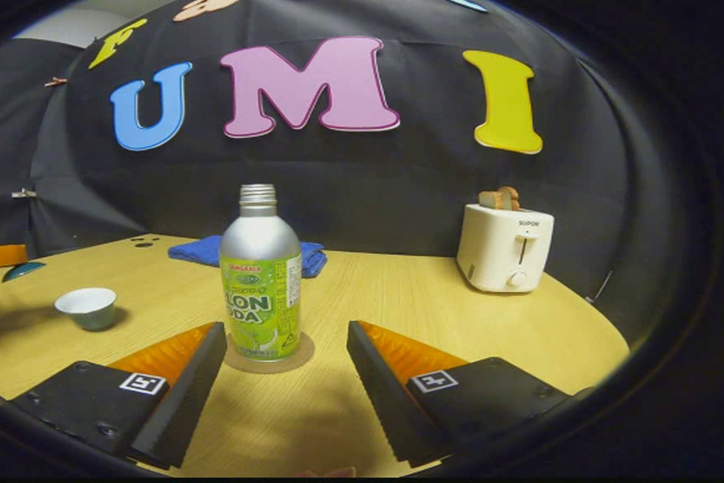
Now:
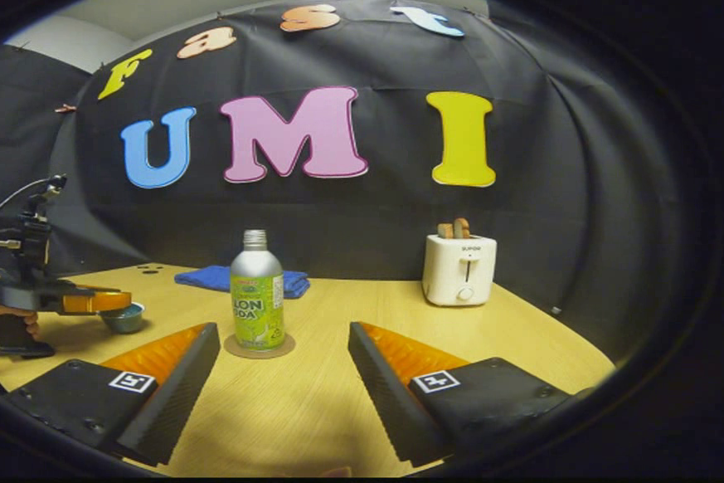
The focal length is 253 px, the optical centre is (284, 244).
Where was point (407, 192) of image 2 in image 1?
[445, 152]
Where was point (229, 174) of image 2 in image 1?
[230, 129]
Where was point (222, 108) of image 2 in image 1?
[222, 60]
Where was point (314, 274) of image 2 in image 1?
[332, 246]
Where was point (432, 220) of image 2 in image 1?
[472, 187]
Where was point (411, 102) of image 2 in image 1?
[446, 57]
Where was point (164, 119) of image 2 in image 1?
[156, 77]
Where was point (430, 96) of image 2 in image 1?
[466, 53]
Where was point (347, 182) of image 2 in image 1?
[375, 137]
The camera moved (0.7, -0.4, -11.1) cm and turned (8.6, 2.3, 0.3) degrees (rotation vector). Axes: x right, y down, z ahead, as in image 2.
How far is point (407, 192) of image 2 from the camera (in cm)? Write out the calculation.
Same point in image 1: (445, 152)
Lens distortion: too large to triangulate
Estimated depth ≈ 53.3 cm
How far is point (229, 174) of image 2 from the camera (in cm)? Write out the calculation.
Same point in image 1: (230, 129)
Lens distortion: too large to triangulate
Estimated depth ≈ 64.9 cm
